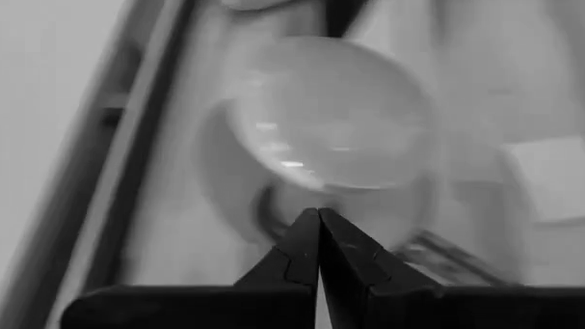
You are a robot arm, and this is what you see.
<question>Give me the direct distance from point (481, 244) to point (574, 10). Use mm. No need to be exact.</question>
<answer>~320 mm</answer>
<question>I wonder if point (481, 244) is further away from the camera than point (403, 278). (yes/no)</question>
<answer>Yes.</answer>
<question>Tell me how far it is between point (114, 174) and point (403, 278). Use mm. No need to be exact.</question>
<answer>Close to 297 mm.</answer>
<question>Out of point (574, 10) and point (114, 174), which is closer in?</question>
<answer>Point (114, 174) is nearer.</answer>
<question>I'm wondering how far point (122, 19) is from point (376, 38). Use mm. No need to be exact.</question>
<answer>About 308 mm.</answer>
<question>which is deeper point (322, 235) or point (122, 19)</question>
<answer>The farther one is point (122, 19).</answer>
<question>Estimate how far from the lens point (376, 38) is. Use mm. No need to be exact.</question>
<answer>Point (376, 38) sits about 361 mm away.</answer>
